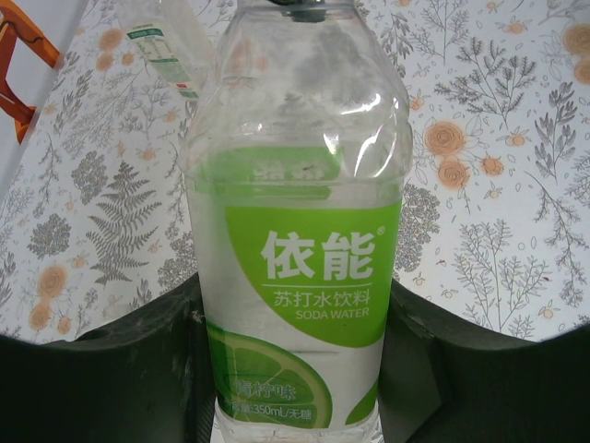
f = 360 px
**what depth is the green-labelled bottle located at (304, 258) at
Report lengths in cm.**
8.4 cm

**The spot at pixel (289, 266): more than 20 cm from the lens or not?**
nope

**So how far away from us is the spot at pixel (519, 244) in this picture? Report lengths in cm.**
33.7 cm

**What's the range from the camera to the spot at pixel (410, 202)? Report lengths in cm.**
37.1 cm

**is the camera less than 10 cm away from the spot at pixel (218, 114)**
yep

